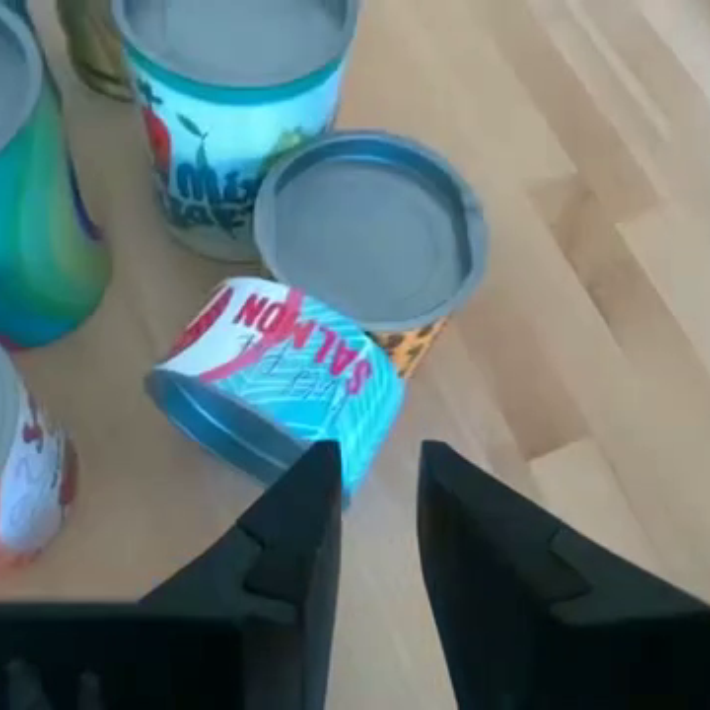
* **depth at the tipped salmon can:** 150 millimetres
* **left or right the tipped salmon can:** Left
